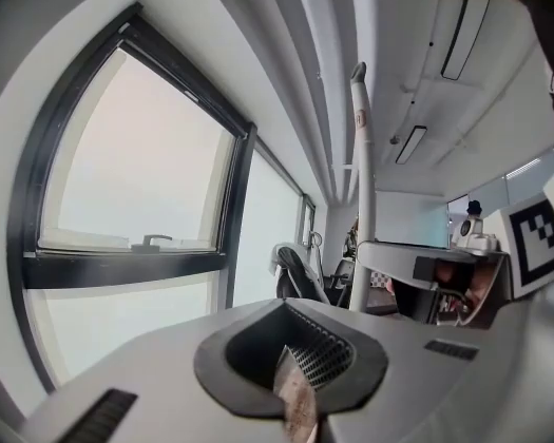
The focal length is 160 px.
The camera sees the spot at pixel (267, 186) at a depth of 150 centimeters.
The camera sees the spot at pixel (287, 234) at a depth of 214 centimeters.
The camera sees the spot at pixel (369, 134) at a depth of 15 centimeters.
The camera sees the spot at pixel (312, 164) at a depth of 159 centimeters.
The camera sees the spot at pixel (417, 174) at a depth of 300 centimeters.
